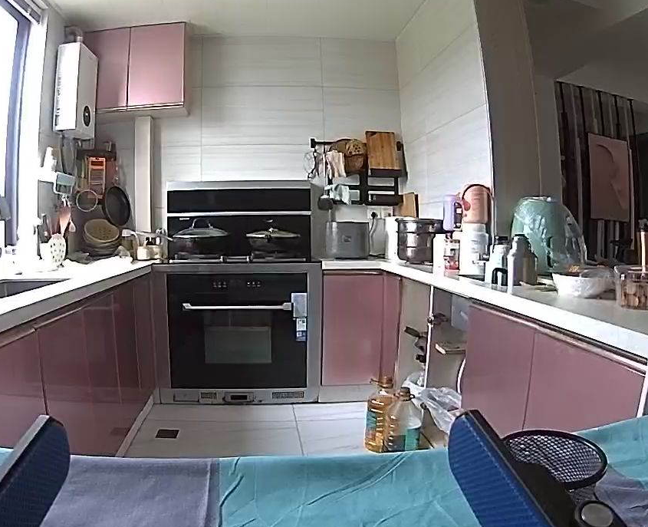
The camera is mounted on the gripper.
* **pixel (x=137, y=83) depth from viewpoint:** 2.5 m
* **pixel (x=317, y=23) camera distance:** 2.7 m
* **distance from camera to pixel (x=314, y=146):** 2.9 m
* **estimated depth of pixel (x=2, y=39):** 1.7 m
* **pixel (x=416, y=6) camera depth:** 2.4 m
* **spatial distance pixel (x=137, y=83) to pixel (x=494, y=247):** 2.1 m
